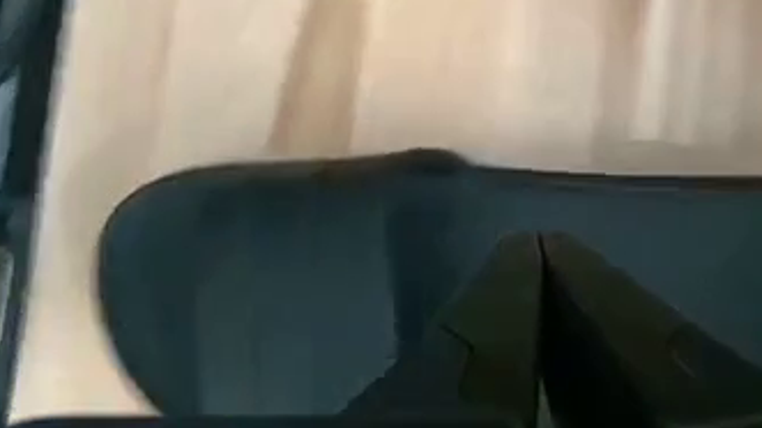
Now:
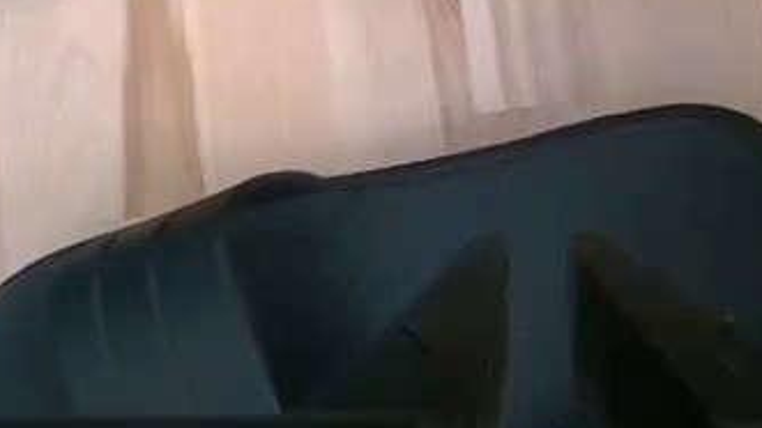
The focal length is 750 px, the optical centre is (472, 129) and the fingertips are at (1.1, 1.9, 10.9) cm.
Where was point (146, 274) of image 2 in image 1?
[299, 216]
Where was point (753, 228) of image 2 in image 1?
out of view
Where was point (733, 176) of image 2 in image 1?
out of view
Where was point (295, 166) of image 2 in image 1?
[452, 147]
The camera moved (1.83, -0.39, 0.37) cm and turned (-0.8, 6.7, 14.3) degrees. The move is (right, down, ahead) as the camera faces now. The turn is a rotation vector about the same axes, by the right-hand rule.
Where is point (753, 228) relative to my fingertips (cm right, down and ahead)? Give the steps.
Same point in image 1: out of view, so can't triangulate
Estimated depth ≈ 17.7 cm
Right of the camera = (x − centre x) × depth / focal length = (753 − 472) × 17.7 / 750 = 6.6 cm
Down from the camera = (y − centre y) × depth / focal length = (228 − 129) × 17.7 / 750 = 2.3 cm
From the fingertips = (right, down, depth) − fingertips = (6.6, 2.3, 17.7) − (1.1, 1.9, 10.9) = (5.5, 0.4, 6.8) cm
Would closing now pinch that exact spot? no
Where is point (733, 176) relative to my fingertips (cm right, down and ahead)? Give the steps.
Same point in image 1: out of view, so can't triangulate
Estimated depth ≈ 17.7 cm
Right of the camera = (x − centre x) × depth / focal length = (733 − 472) × 17.7 / 750 = 6.2 cm
Down from the camera = (y − centre y) × depth / focal length = (176 − 129) × 17.7 / 750 = 1.1 cm
From the fingertips = (right, down, depth) − fingertips = (6.2, 1.1, 17.7) − (1.1, 1.9, 10.9) = (5.1, -0.8, 6.8) cm
Would closing now pinch that exact spot? no
